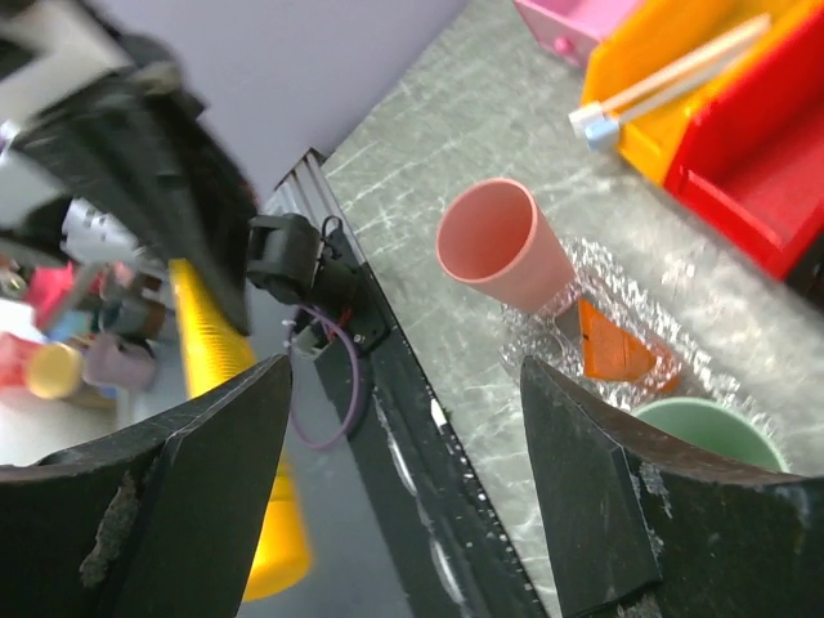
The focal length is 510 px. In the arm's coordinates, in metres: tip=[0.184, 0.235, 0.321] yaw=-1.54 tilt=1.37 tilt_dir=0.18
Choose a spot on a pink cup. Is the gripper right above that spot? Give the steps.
Pink cup: at (498, 247)
Where the gripper would land: (667, 475)
Error right in the picture ≈ -0.088 m
Error up in the picture ≈ 0.194 m
Picture right, in the arm's axes = (cos(yaw), sin(yaw)) = (cos(-1.54), sin(-1.54)) = (0.031, -1.000)
Picture up, in the arm's axes = (-sin(yaw), cos(yaw)) = (1.000, 0.031)
Move = error right × picture right + error up × picture up = -0.088 × (0.031, -1.000) + 0.194 × (1.000, 0.031) = (0.191, 0.094) m
Goal = tip + move = (0.184, 0.235) + (0.191, 0.094) = (0.375, 0.329) m
Distance to move = √(0.191² + 0.094²) = 0.213 m
Lined up (within 0.02 m)? 0.213 ≥ 0.02, so no
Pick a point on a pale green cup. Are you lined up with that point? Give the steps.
Pale green cup: at (702, 424)
Where the gripper would land: (667, 475)
Error right in the picture ≈ 0.044 m
Error up in the picture ≈ 0.015 m
Picture right, in the arm's axes = (cos(yaw), sin(yaw)) = (cos(-1.54), sin(-1.54)) = (0.031, -1.000)
Picture up, in the arm's axes = (-sin(yaw), cos(yaw)) = (1.000, 0.031)
Move = error right × picture right + error up × picture up = 0.044 × (0.031, -1.000) + 0.015 × (1.000, 0.031) = (0.016, -0.044) m
Goal = tip + move = (0.184, 0.235) + (0.016, -0.044) = (0.200, 0.191) m
Distance to move = √(0.016² + (-0.044)²) = 0.047 m
Lined up (within 0.02 m)? 0.047 ≥ 0.02, so no
